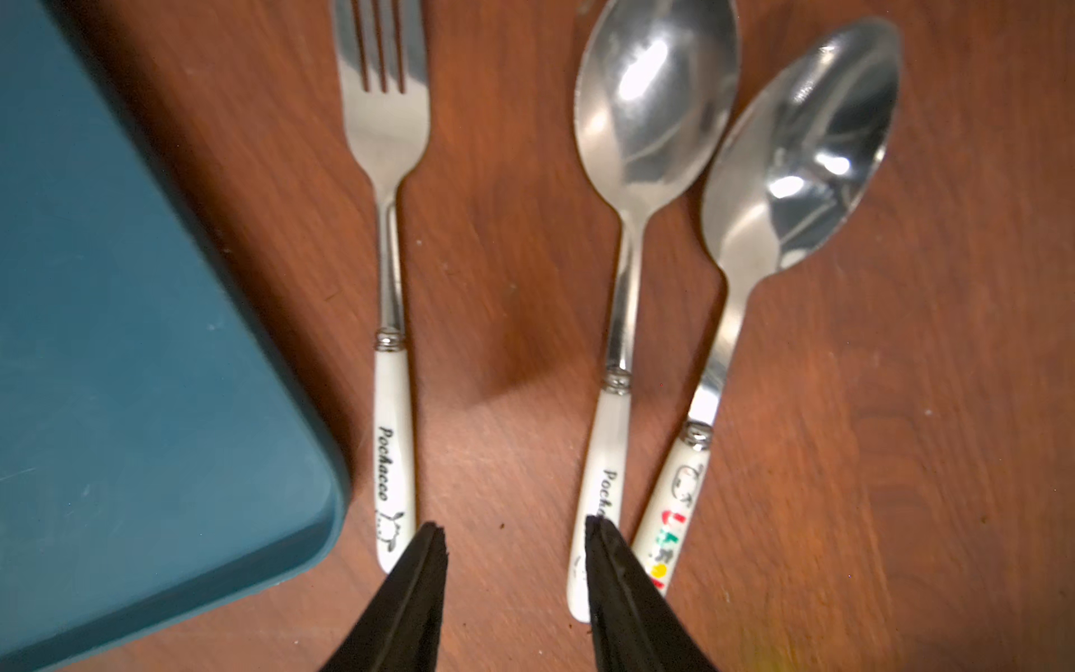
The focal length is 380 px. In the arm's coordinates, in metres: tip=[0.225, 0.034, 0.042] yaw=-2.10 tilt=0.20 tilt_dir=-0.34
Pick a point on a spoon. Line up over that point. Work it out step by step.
Spoon: pixel (800, 155)
Going straight down, the gripper lands at: (529, 467)
Error right in the image ≈ 0.062 m
Error up in the image ≈ 0.087 m
Image right, in the arm's axes = (cos(yaw), sin(yaw)) = (cos(-2.10), sin(-2.10)) = (-0.505, -0.863)
Image up, in the arm's axes = (-sin(yaw), cos(yaw)) = (0.863, -0.505)
Move = error right × image right + error up × image up = 0.062 × (-0.505, -0.863) + 0.087 × (0.863, -0.505) = (0.044, -0.097) m
New position = tip + move = (0.225, 0.034) + (0.044, -0.097) = (0.269, -0.063) m
Length of the move = √(0.044² + (-0.097)²) = 0.107 m
Lined up before moving (within 0.02 m)? 0.107 ≥ 0.02, so no
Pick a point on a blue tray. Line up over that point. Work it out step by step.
Blue tray: pixel (173, 477)
Going straight down, the gripper lands at: (529, 467)
Error right in the image ≈ -0.124 m
Error up in the image ≈ -0.008 m
Image right, in the arm's axes = (cos(yaw), sin(yaw)) = (cos(-2.10), sin(-2.10)) = (-0.505, -0.863)
Image up, in the arm's axes = (-sin(yaw), cos(yaw)) = (0.863, -0.505)
Move = error right × image right + error up × image up = -0.124 × (-0.505, -0.863) + (-0.008) × (0.863, -0.505) = (0.056, 0.111) m
New position = tip + move = (0.225, 0.034) + (0.056, 0.111) = (0.281, 0.145) m
Length of the move = √(0.056² + 0.111²) = 0.124 m
Lined up before moving (within 0.02 m)? 0.124 ≥ 0.02, so no
